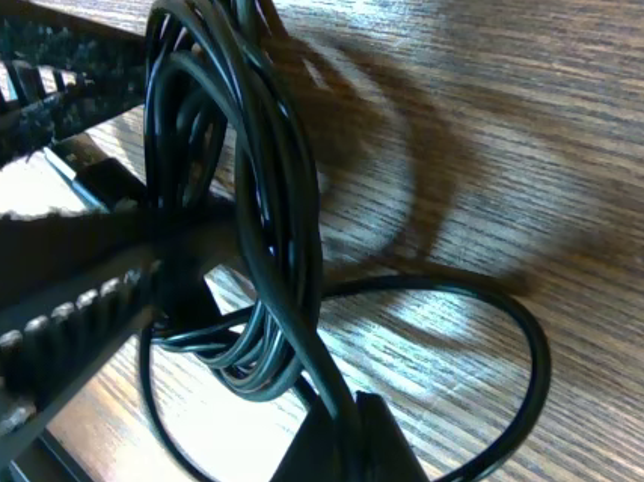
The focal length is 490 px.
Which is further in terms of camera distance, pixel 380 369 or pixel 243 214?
pixel 380 369

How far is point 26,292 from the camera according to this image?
0.076 m

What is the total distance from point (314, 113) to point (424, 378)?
6.8 centimetres

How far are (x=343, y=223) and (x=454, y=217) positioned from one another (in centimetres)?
3.0

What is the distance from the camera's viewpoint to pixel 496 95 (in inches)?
3.31

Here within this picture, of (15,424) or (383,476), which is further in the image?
(15,424)

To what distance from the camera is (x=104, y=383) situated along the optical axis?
263 mm

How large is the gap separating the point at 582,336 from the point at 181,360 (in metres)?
0.152

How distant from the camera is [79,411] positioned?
0.308 metres

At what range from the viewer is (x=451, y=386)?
0.111 m

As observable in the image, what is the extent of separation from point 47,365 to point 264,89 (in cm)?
7.2

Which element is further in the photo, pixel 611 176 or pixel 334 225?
pixel 334 225

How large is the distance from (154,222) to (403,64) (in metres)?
0.057

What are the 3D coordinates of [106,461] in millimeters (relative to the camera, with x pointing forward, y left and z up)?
(304, 130, -134)

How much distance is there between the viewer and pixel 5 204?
0.887 ft

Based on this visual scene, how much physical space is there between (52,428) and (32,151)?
301 mm

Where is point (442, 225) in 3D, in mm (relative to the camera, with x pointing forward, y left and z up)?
(99, -25, 3)

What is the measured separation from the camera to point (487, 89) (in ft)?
0.278

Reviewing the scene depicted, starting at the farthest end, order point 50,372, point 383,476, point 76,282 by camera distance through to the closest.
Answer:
point 50,372 > point 76,282 > point 383,476

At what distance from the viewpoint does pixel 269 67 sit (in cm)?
9.8

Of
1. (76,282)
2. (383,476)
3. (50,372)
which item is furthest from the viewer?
(50,372)

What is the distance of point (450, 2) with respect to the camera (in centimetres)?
8.4

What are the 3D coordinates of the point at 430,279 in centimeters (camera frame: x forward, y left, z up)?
(10.4, -2.4, -0.8)
